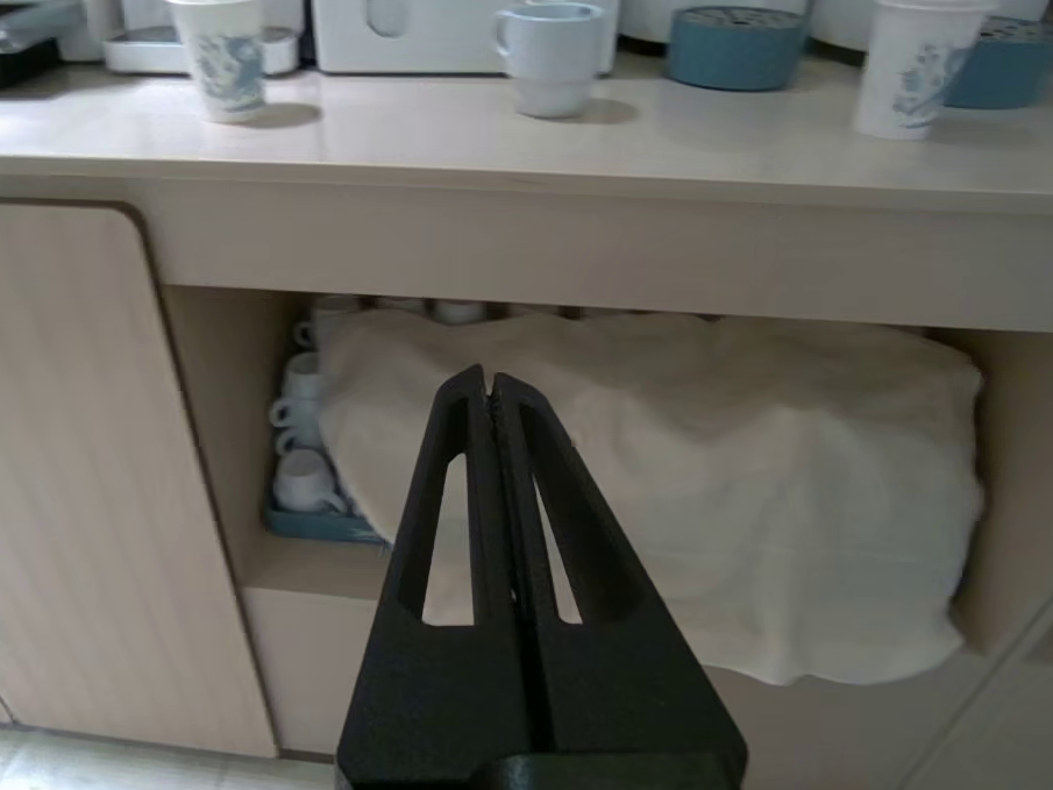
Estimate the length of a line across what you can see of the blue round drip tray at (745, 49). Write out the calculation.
Actual size ≈ 11.6 cm
Endpoints: (668, 46), (803, 52)
Size in pixels = √((803 - 668)² + (52 - 46)²) = 135 px
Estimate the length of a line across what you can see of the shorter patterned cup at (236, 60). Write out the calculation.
Actual size ≈ 5.8 cm
Endpoints: (188, 62), (263, 59)
Size in pixels = √((263 - 188)² + (62 - 59)²) = 75 px
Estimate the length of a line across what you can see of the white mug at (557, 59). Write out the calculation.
Actual size ≈ 7.6 cm
Endpoints: (502, 59), (598, 59)
Size in pixels = 598 - 502 = 96 px
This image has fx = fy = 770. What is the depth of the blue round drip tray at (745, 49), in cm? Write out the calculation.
Depth = focal length × actual size / size in pixels = 770 × 11.6 / 135 = 66.2 cm
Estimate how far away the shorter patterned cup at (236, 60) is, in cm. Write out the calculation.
Depth = focal length × actual size / size in pixels = 770 × 5.8 / 75 = 59.5 cm
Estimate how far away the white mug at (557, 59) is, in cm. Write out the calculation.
Depth = focal length × actual size / size in pixels = 770 × 7.6 / 96 = 61.0 cm
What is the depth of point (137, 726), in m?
1.08
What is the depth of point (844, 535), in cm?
79.4
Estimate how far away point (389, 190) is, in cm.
55.3
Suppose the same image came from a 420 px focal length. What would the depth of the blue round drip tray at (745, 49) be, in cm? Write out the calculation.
Depth = focal length × actual size / size in pixels = 420 × 11.6 / 135 = 36.1 cm
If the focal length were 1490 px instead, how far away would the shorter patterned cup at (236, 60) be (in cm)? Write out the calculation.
Depth = focal length × actual size / size in pixels = 1490 × 5.8 / 75 = 115.2 cm
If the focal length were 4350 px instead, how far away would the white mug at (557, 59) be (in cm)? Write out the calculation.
Depth = focal length × actual size / size in pixels = 4350 × 7.6 / 96 = 344.4 cm
